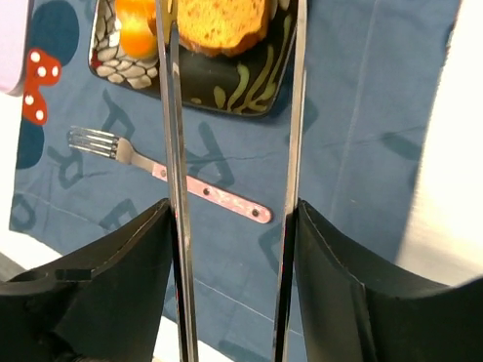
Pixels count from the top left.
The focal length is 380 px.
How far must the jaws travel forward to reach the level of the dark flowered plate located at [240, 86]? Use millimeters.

142 mm

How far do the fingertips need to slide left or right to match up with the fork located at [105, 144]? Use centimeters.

13.6 cm to the left

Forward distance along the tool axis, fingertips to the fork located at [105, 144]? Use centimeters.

16.8 cm

